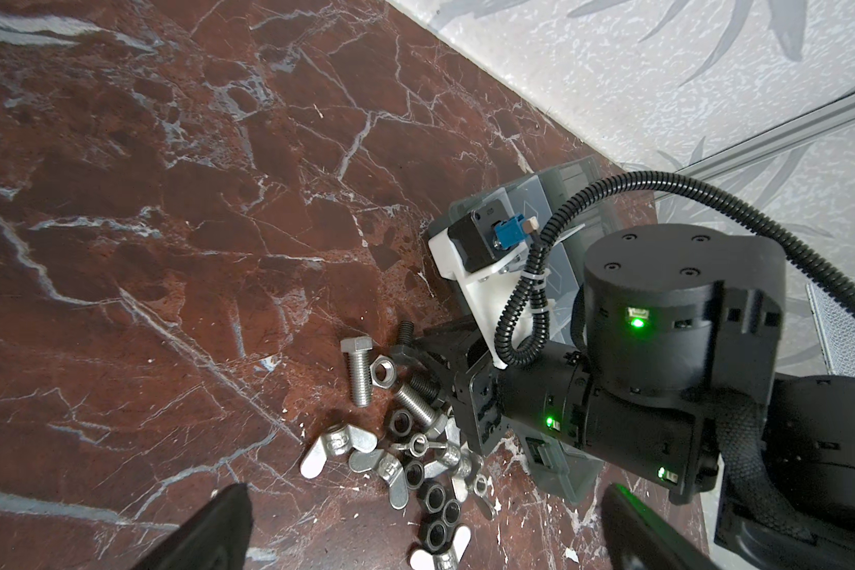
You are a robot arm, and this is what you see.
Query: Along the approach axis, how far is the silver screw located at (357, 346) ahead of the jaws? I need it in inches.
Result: 6.2 in
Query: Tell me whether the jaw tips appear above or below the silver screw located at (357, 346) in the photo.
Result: below
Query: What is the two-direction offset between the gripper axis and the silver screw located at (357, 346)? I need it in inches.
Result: 2.0 in left and 2.1 in down
